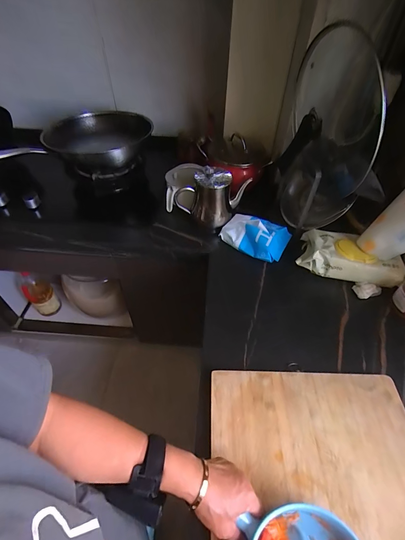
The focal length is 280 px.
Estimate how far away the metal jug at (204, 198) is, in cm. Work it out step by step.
Edges: (212, 172), (212, 231)
True span ≈ 16.0 cm
Apparent span = 231 - 172 = 59 px
Depth = focal length · true span / apparent span = 280 · 16.0 / 59 = 75.9 cm
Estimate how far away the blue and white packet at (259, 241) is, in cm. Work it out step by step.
Edges: (223, 226), (285, 247)
True span ≈ 17.5 cm
Apparent span = √((285 - 223)² + (247 - 226)²) = 65 px
Depth = focal length · true span / apparent span = 280 · 17.5 / 65 = 75.4 cm
